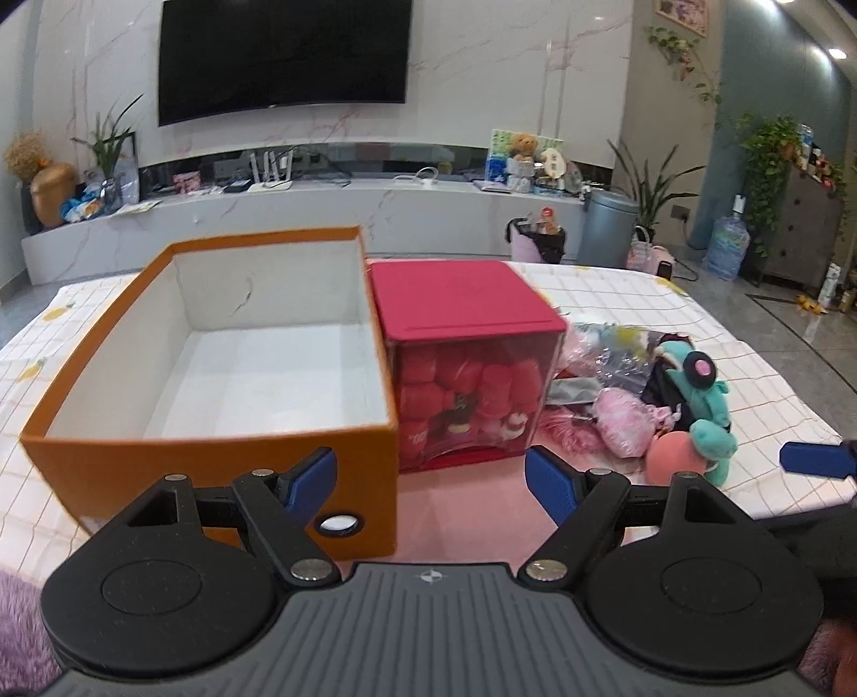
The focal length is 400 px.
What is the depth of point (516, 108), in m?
1.648
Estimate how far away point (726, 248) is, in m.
1.974
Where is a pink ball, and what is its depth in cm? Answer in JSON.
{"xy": [674, 453], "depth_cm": 26.0}
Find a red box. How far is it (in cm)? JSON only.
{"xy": [474, 340], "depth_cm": 24.5}
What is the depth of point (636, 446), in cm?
28.5
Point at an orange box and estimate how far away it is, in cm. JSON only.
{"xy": [239, 356], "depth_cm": 38.3}
